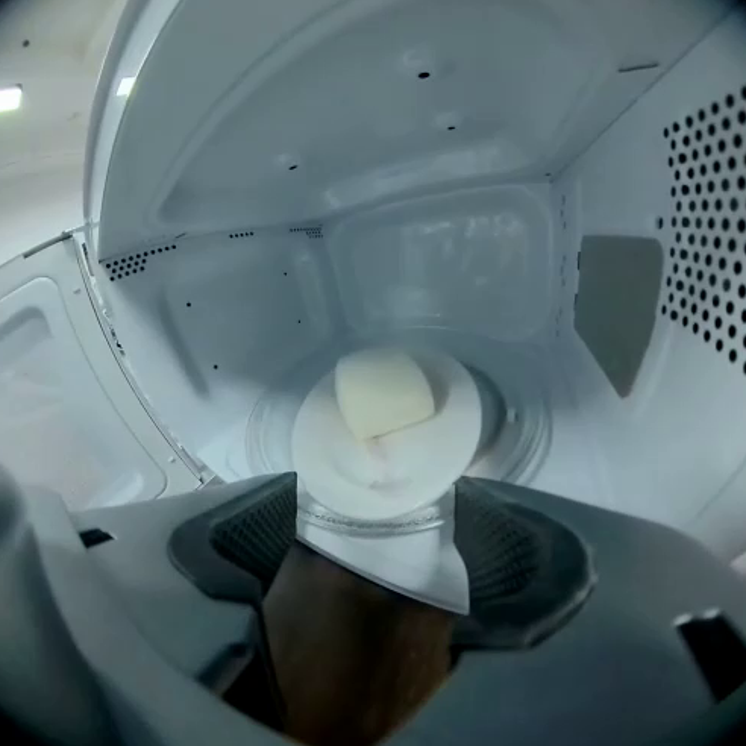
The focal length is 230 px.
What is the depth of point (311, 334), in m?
0.31
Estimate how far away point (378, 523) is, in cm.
10.3
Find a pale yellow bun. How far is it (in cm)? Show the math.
Pixel: (384, 390)
Opposite edges: (338, 405), (426, 376)
Size in the image = √((426 - 338)² + (405 - 376)²) = 93 px
Real size ≈ 5.8 cm
Distance from the camera = focal length · real size / size in the image = 230 · 5.8 / 93 = 14.3 cm
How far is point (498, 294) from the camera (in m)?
0.23
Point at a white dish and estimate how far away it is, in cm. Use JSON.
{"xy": [387, 463], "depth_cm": 12.5}
